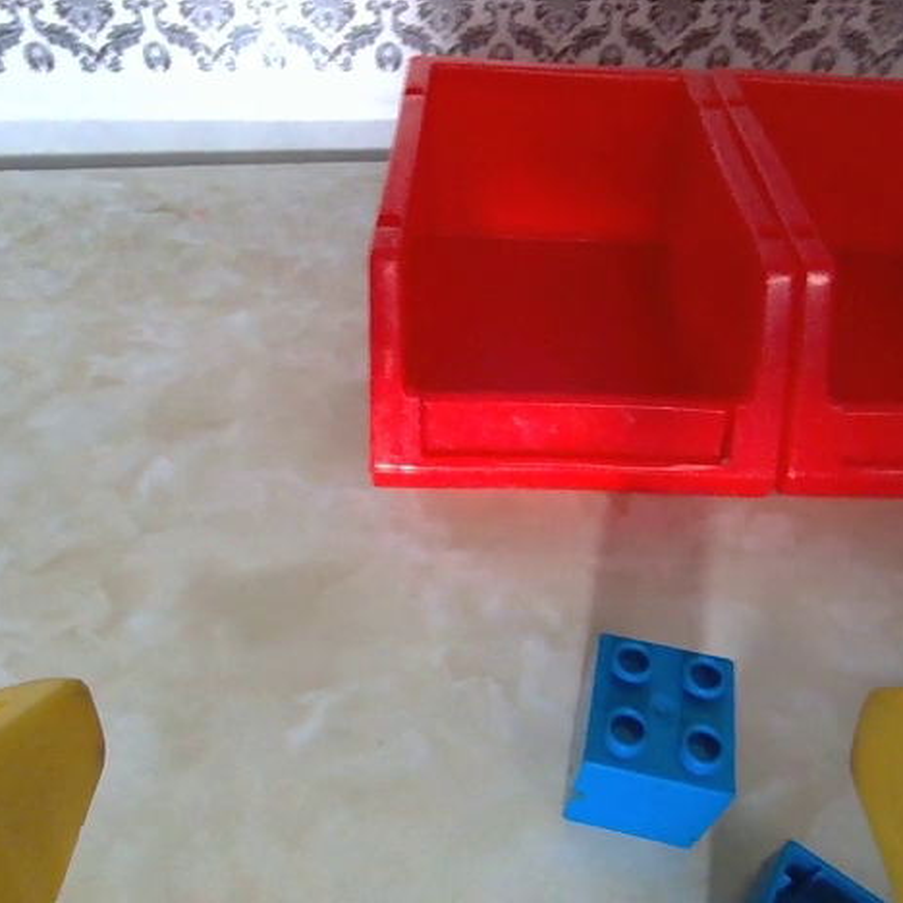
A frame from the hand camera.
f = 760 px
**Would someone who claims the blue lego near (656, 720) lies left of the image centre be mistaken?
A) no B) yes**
B

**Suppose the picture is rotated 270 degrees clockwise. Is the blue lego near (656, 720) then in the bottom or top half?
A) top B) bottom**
A

